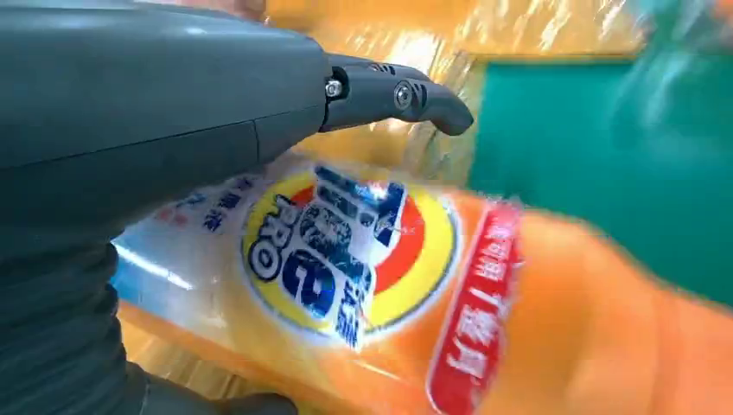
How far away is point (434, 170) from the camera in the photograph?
0.241 metres

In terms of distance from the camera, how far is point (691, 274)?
176mm

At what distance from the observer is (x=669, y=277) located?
0.582 ft

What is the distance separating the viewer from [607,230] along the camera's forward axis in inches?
7.80
